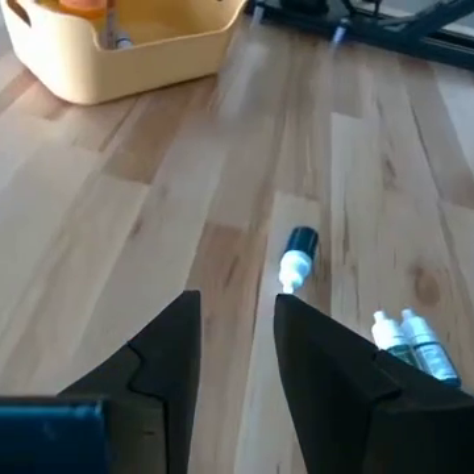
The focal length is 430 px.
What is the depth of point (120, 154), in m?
0.32
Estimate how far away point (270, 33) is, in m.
0.53
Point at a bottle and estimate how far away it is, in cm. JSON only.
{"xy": [431, 354], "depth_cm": 22.5}
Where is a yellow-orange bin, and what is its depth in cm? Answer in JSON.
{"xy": [100, 77], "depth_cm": 33.6}
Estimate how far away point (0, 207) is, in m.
0.27
